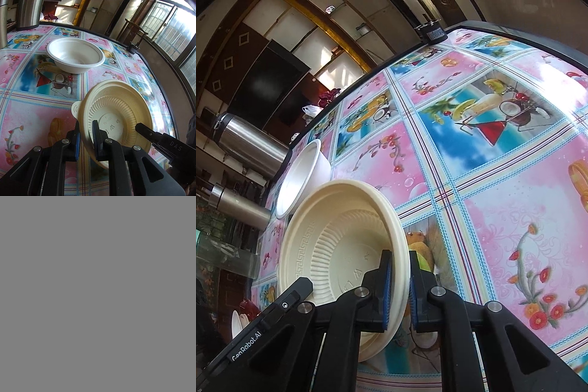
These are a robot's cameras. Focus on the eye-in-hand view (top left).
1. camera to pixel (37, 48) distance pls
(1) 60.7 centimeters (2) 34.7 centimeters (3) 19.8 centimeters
3
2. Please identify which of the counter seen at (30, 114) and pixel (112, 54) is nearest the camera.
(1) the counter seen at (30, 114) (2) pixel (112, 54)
1
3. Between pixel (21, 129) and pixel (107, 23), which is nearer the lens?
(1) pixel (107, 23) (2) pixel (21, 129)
2
